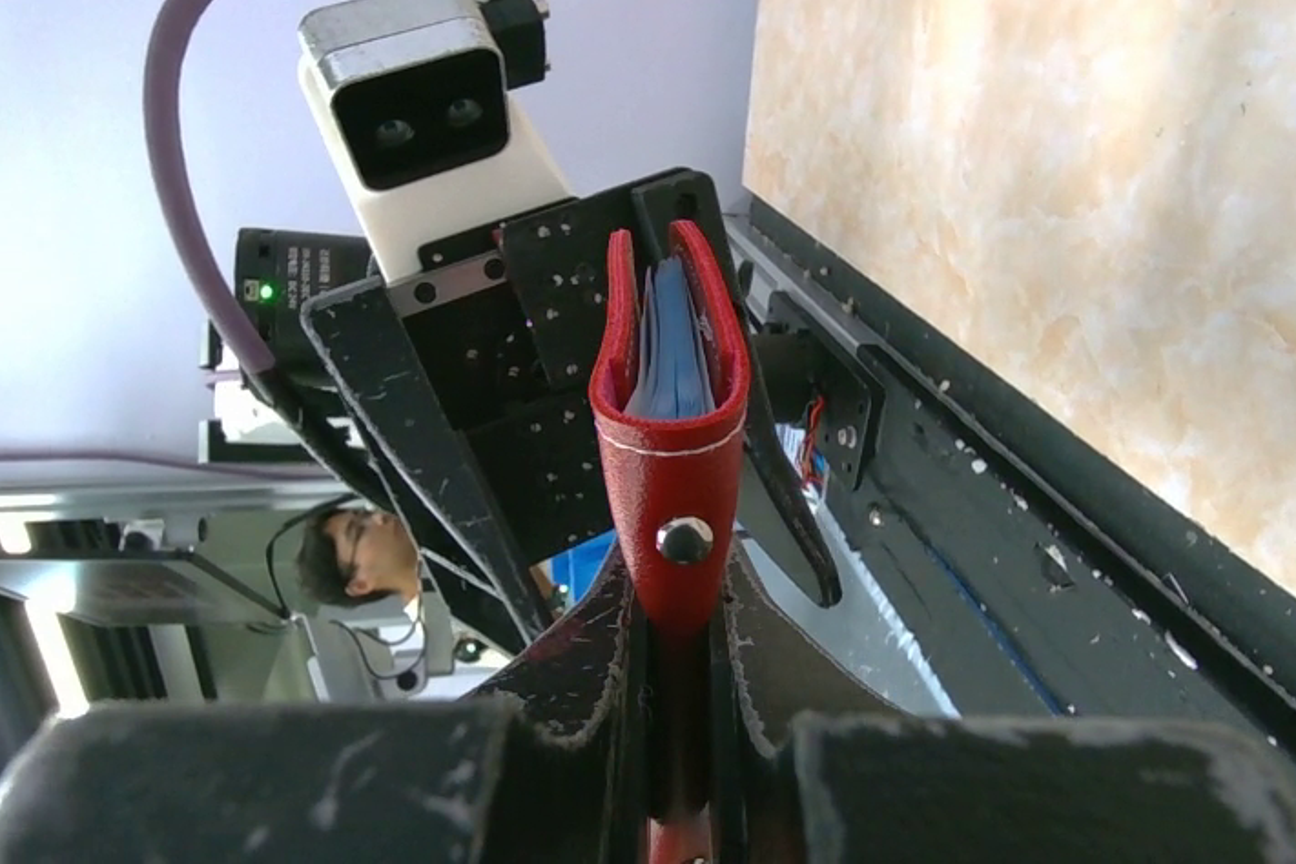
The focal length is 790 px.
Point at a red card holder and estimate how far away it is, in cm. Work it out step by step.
Position in the image: (671, 462)
Edges: (597, 419), (742, 434)
Size in pixels = sqrt((742 - 597)^2 + (434 - 419)^2) = 146 px
True size: about 1.7 cm
Depth = focal length * true size / size in pixels = 790 * 1.7 / 146 = 9.2 cm
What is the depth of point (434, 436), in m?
0.195
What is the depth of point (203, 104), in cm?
64.6
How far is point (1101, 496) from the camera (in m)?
0.299
